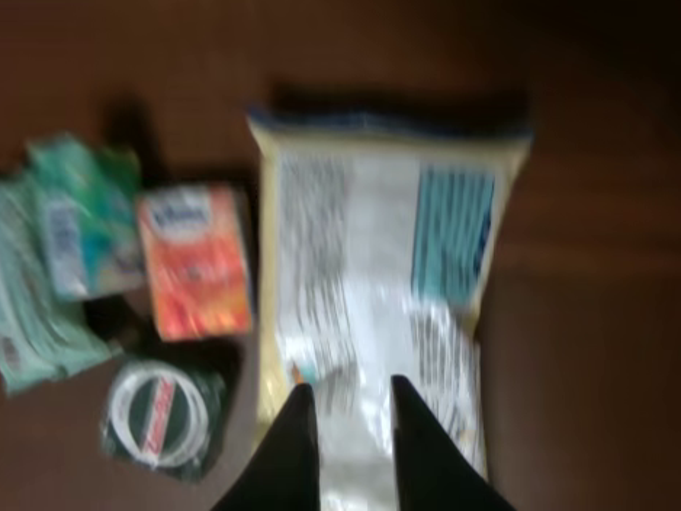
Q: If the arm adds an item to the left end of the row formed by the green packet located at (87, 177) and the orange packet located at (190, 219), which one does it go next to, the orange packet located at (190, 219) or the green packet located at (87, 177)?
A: the green packet
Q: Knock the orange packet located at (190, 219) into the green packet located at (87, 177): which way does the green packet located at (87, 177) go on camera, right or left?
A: left
